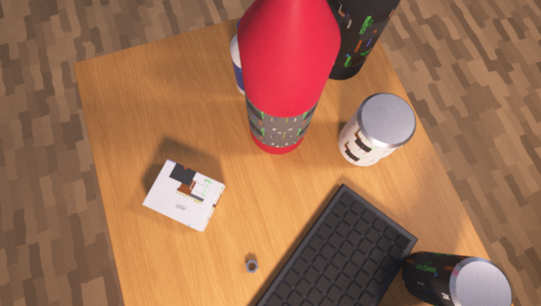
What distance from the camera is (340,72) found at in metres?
0.479

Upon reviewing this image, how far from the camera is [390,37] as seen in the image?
154.2 cm

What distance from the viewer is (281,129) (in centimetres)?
35.6

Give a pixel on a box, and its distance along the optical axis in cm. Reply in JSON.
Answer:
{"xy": [184, 195], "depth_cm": 42.1}

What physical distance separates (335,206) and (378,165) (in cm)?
10.0

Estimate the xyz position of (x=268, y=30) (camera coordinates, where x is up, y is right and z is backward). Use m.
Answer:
(0.089, -0.002, -0.220)

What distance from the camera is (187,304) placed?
0.414 meters

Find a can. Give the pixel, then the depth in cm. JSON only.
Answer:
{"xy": [377, 129], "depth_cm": 36.6}

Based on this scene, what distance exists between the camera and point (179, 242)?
43.4cm

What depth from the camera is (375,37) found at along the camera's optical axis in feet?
1.325

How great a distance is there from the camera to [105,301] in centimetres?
120.6

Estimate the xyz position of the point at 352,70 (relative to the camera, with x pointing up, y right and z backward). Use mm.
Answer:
(131, 131, -480)

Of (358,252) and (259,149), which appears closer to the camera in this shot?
(358,252)

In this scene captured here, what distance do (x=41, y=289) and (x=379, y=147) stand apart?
1.439 metres

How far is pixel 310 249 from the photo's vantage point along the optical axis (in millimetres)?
418

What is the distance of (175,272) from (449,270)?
340mm

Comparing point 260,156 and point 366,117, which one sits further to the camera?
point 260,156

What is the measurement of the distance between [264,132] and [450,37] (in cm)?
160.3

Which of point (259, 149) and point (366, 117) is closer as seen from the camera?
point (366, 117)
